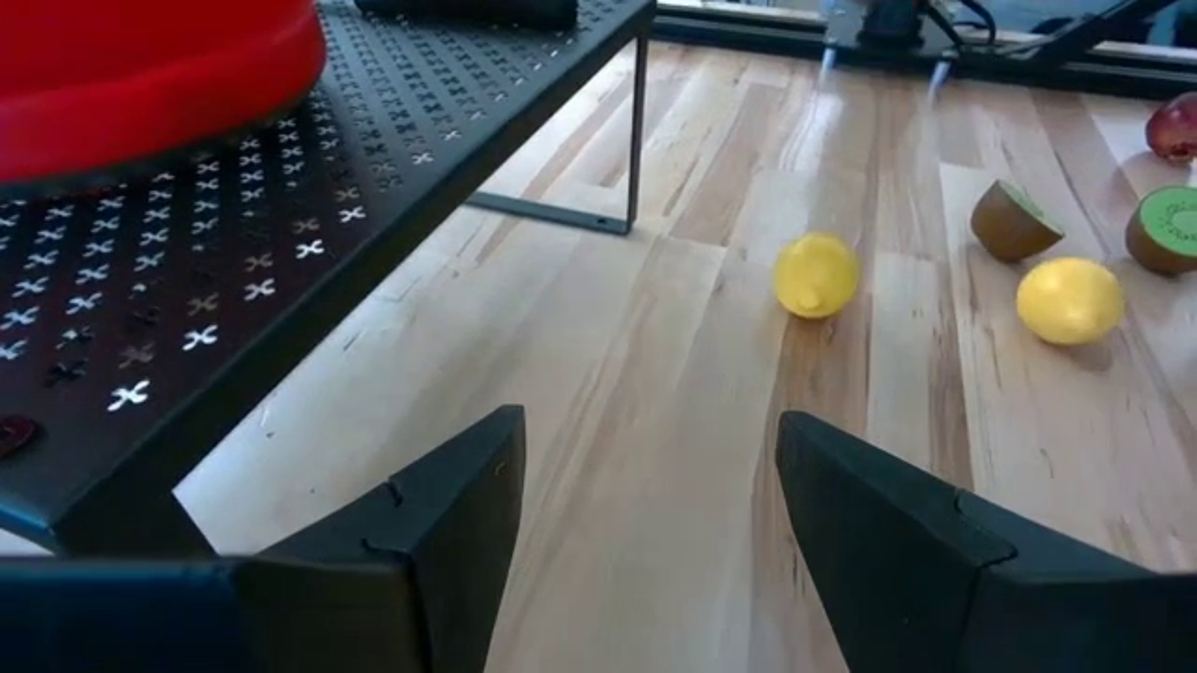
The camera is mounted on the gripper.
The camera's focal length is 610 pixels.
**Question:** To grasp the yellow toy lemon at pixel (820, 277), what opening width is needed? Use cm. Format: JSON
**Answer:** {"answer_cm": 4.2}

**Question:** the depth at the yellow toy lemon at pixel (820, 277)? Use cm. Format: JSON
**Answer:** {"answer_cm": 30.9}

